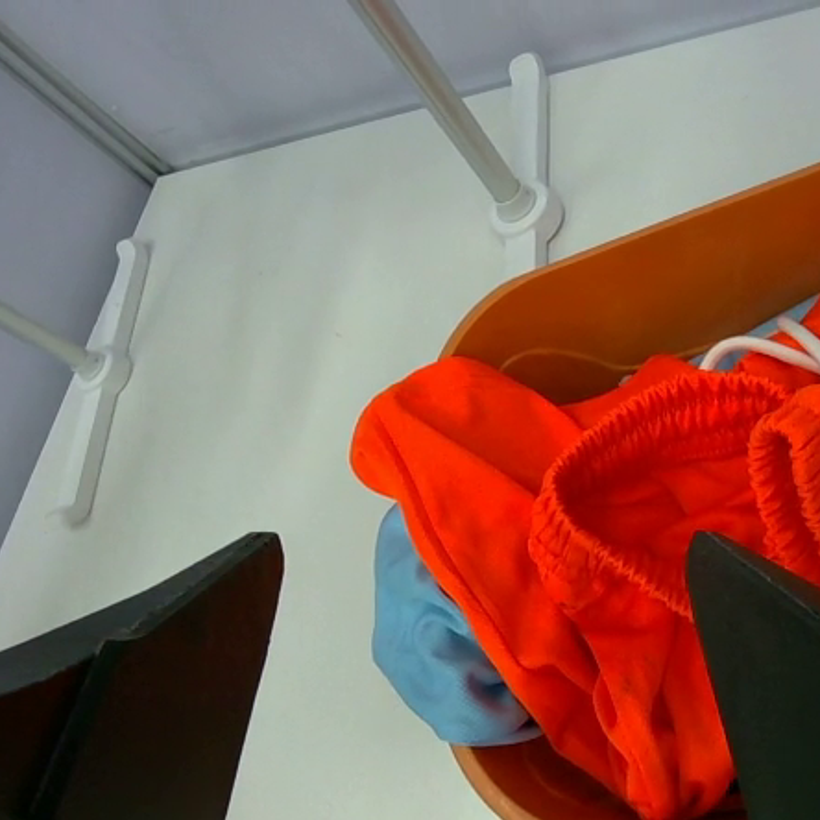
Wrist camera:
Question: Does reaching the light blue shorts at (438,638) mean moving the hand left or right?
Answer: left

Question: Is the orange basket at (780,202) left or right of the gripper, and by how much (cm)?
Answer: 14.1 cm to the right

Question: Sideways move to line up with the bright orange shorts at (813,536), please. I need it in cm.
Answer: 11.0 cm to the right

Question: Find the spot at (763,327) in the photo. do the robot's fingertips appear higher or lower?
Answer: lower

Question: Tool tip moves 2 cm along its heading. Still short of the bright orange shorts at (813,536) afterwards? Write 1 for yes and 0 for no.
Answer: 1

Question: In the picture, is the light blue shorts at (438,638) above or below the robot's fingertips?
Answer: below

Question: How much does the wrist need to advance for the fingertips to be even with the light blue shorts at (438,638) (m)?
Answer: 0.058 m

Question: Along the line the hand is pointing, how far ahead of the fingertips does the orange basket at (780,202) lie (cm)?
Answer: 22.9 cm

